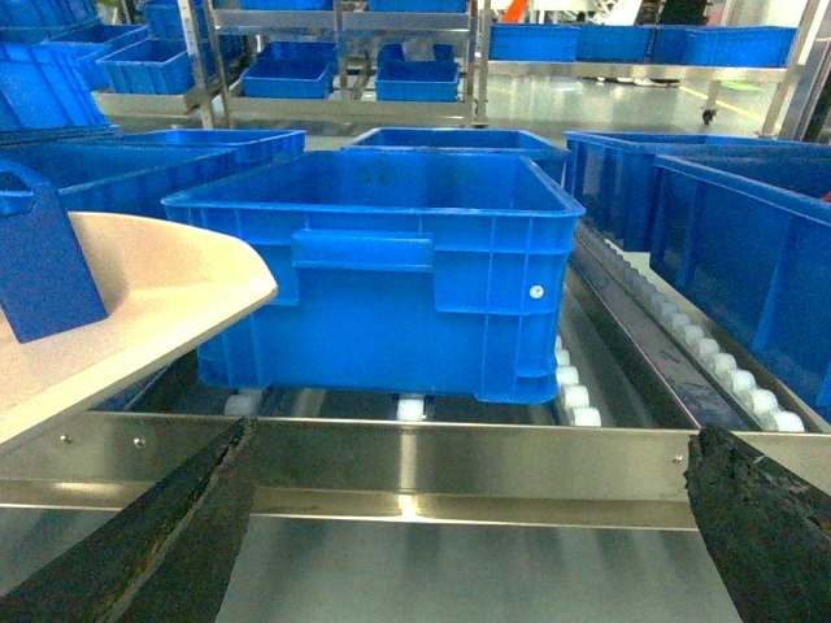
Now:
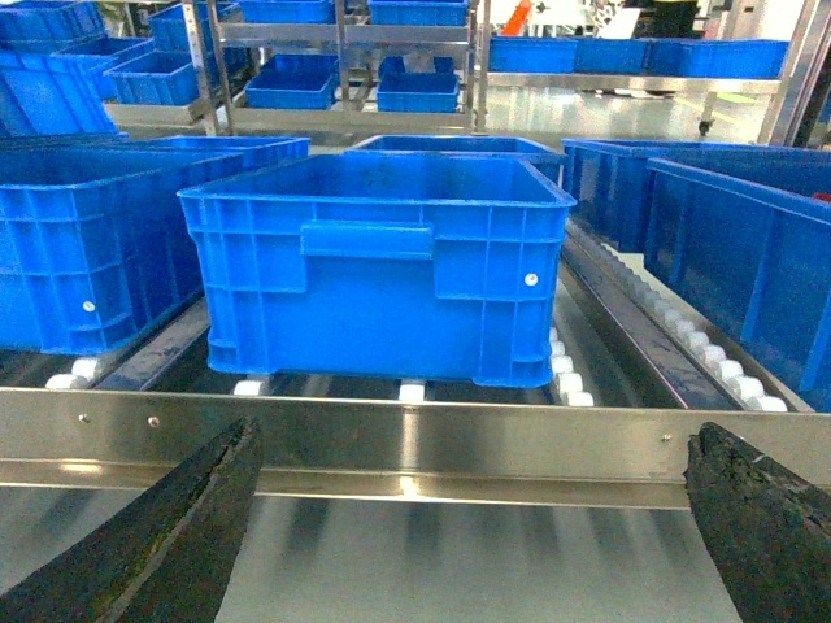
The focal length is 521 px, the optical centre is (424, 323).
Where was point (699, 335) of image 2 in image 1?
[708, 342]
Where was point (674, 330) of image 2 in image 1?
[683, 336]
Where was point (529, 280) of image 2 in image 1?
[534, 293]
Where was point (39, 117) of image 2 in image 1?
[26, 110]
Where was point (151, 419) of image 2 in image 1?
[136, 440]
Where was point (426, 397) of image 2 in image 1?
[425, 413]
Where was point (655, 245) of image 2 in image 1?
[661, 244]
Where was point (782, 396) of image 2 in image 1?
[798, 411]
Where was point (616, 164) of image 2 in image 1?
[621, 159]
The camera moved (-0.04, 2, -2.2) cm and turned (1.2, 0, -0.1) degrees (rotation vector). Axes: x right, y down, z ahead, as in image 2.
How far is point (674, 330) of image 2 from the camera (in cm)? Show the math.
Match in image 1: (683, 336)
Lens distortion: small
Corrected for the turn = (683, 336) rotated by (-1.2, 0, 0.1) degrees = (683, 347)
Disparity in y = 347 − 330 = 17 px
Pixels from centre = 347 − 323 = 24 px
Depth = (focal length × move down − pixels from centre × move ahead) / disparity = (521 × 2 − 24 × (-2.2)) / 17 = (1042 − (-52.8)) / 17 = 1094.8 / 17 = 64.4 cm
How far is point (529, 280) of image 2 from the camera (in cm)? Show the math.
Match in image 1: (534, 293)
Lens distortion: small
Corrected for the turn = (534, 293) rotated by (-1.2, 0, 0.1) degrees = (534, 304)
Disparity in y = 304 − 280 = 24 px
Pixels from centre = 304 − 323 = -19 px
Depth = (focal length × move down − pixels from centre × move ahead) / disparity = (521 × 2 − (-19) × (-2.2)) / 24 = (1042 − 41.8) / 24 = 1000.2 / 24 = 41.7 cm
